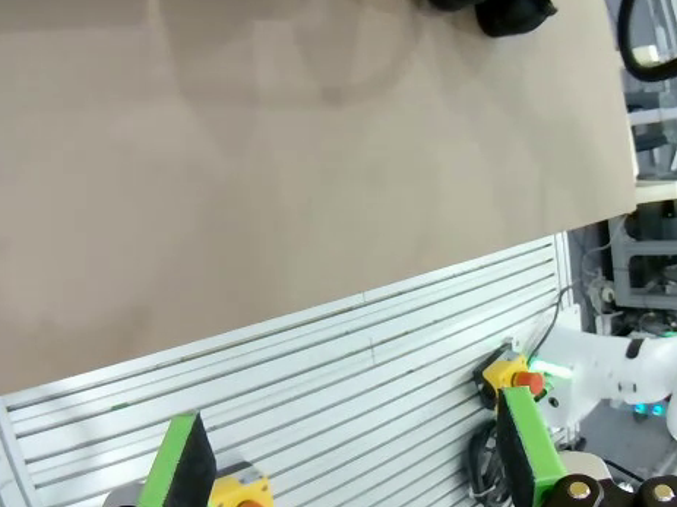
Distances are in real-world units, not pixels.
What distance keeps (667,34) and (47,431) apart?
4445mm

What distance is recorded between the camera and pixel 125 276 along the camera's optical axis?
40.7cm

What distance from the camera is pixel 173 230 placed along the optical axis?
43.0 centimetres

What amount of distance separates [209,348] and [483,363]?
1.589 feet

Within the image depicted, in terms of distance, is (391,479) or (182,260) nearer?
(182,260)

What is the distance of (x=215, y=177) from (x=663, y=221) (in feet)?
8.35

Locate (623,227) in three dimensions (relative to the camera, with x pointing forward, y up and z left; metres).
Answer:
(2.412, 0.138, -1.434)

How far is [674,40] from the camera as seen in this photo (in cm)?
327.4

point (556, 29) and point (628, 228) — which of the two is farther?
point (628, 228)

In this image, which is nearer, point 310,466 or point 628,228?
point 310,466

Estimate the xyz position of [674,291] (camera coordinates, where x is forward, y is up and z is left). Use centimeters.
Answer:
(229.5, -18.4, -168.7)

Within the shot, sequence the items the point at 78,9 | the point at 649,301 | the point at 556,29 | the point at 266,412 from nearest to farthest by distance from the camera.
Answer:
the point at 78,9, the point at 266,412, the point at 556,29, the point at 649,301

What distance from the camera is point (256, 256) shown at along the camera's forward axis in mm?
476

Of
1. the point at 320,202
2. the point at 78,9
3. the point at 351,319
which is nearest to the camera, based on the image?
the point at 78,9

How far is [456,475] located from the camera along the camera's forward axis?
2.749 feet

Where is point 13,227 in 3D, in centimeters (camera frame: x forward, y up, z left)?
(35.3, 2.1, 24.8)

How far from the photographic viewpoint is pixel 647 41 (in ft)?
10.27

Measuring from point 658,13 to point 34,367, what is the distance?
4.48 metres

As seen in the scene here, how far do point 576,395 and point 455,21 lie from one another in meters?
0.66

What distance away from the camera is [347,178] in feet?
1.75

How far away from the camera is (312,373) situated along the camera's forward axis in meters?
0.67

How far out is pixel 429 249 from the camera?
0.60 m

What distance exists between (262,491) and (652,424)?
3.31 m
